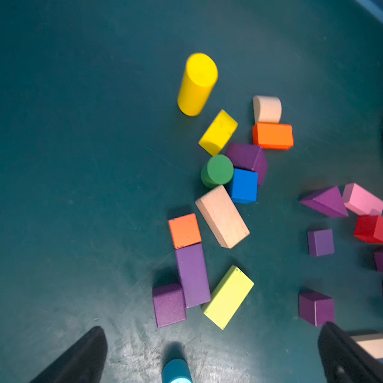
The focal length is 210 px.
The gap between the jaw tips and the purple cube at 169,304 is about 12.5 cm.
